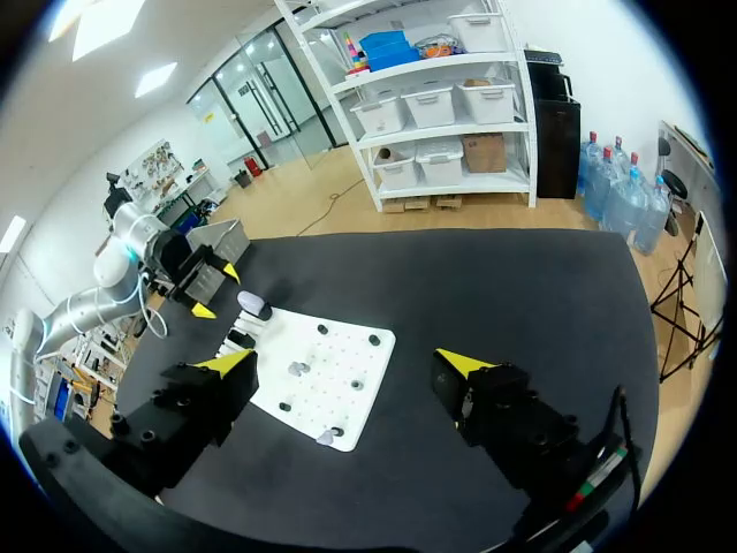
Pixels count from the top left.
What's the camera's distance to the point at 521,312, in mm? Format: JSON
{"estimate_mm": 243}
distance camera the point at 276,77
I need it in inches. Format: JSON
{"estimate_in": 102.6}
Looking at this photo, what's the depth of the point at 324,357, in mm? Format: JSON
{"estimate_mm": 305}
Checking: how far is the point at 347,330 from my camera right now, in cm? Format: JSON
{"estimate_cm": 32.2}
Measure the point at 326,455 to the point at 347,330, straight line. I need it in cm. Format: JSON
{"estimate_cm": 16.9}
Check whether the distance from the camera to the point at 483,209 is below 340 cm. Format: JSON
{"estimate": true}
